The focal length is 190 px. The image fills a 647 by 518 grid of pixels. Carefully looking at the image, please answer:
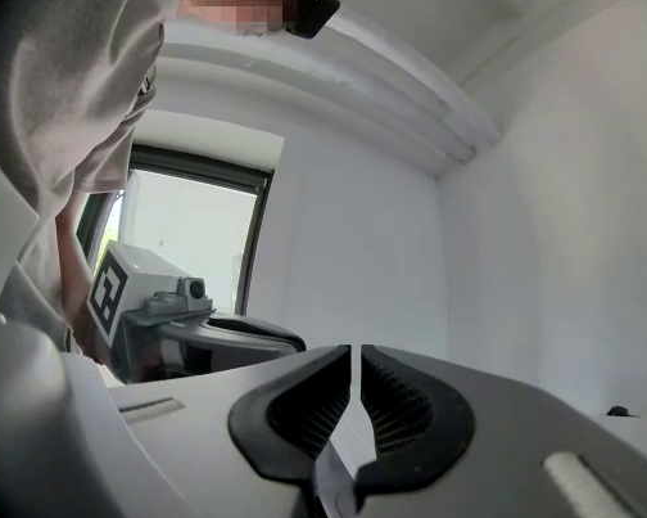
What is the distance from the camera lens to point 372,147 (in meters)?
0.94

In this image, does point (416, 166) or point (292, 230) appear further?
point (416, 166)

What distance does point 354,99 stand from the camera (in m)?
0.71

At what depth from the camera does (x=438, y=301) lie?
94.6 cm

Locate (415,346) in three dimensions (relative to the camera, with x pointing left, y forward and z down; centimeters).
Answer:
(-44.2, 85.1, 44.1)

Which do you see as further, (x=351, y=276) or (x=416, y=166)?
(x=416, y=166)

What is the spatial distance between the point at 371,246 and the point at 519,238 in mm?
703

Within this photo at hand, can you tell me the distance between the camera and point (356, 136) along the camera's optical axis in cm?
90.6

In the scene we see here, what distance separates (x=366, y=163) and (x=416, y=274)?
0.62 m

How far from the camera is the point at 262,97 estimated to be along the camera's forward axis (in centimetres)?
71.6

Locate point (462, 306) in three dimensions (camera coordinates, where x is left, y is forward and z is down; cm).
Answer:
(-75.1, 88.5, 27.1)

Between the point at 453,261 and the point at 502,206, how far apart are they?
1.348 ft

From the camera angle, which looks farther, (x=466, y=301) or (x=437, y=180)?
(x=437, y=180)

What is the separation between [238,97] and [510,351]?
5.448ft

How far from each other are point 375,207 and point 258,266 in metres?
0.59

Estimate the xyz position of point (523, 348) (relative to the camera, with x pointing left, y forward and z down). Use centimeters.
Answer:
(-83.9, 53.7, 40.9)

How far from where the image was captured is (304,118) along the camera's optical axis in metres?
0.79

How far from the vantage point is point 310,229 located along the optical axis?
2.452 ft

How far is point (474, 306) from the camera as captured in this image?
0.82 meters

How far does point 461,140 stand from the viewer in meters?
0.80

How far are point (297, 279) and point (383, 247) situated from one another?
16.66 inches
